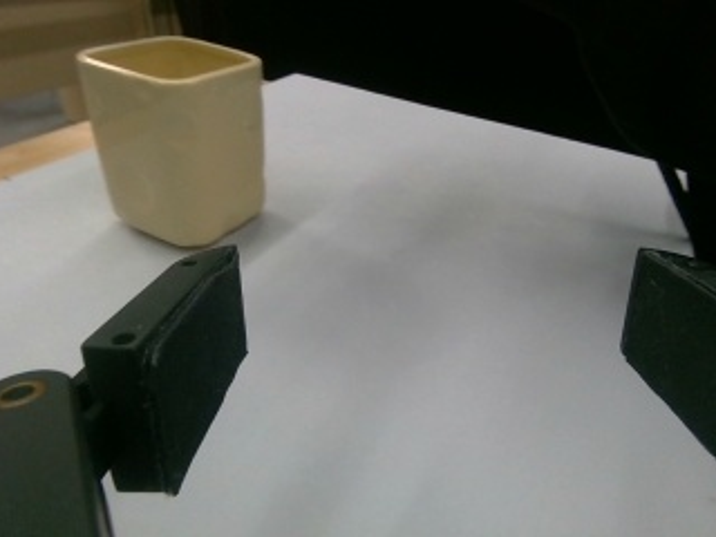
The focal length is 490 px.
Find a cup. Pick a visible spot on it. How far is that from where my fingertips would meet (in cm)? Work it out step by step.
Where the fingertips would meet: at (428, 277), depth ~ 11.2 cm
Cup: at (173, 95), depth ~ 25.5 cm
Forward = object depth - fingertip depth = 25.5 - 11.2 = 14.3 cm
Right of the fingertips ~ -12.1 cm
Down from the fingertips ~ -9.4 cm
Straight-line distance = sqrt(forward**2 + right**2 + down**2) = sqrt(14.3**2 + (-12.1)**2 + (-9.4)**2) = 21.0 cm
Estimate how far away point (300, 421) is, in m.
0.227
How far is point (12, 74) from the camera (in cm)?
148.8
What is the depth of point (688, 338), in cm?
8.3
